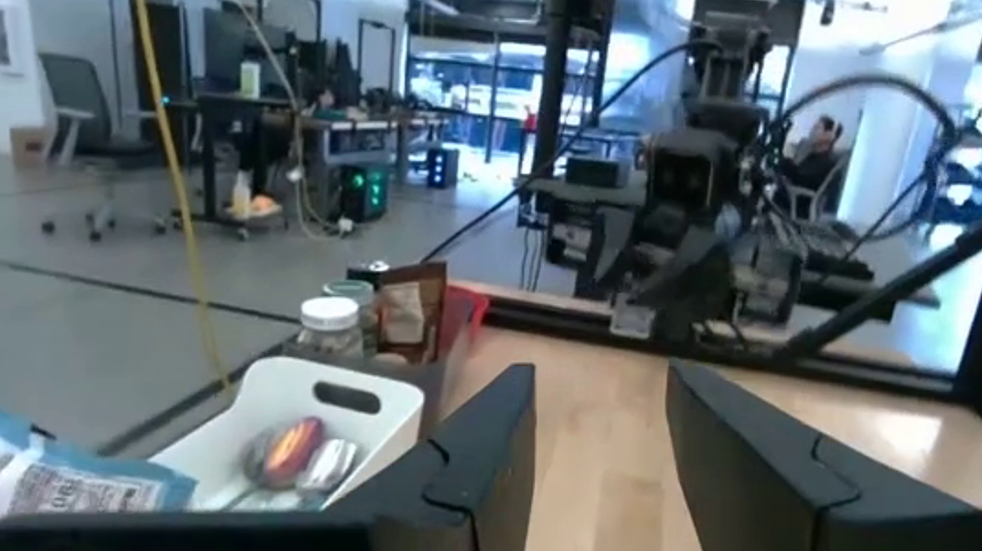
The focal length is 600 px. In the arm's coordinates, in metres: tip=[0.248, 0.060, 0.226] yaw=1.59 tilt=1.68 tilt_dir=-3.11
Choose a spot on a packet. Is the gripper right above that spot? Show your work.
Packet: pixel (26, 473)
Spot straight below the gripper: below the picture
Gap right in the picture ≈ -0.202 m
Gap up in the picture ≈ 0.103 m
Picture right, in the arm's axes = (cos(yaw), sin(yaw)) = (cos(1.59), sin(1.59)) = (-0.019, 1.000)
Picture up, in the arm's axes = (-sin(yaw), cos(yaw)) = (-1.000, -0.019)
Move = gap right * picture right + gap up * picture up = -0.202 * (-0.019, 1.000) + 0.103 * (-1.000, -0.019) = (-0.099, -0.204) m
Target = tip + move = (0.248, 0.060) + (-0.099, -0.204) = (0.149, -0.144) m
Distance to move = sqrt((-0.099)^2 + (-0.204)^2) = 0.227 m
Lined up (within 0.02 m)? 0.227 >= 0.02, so no
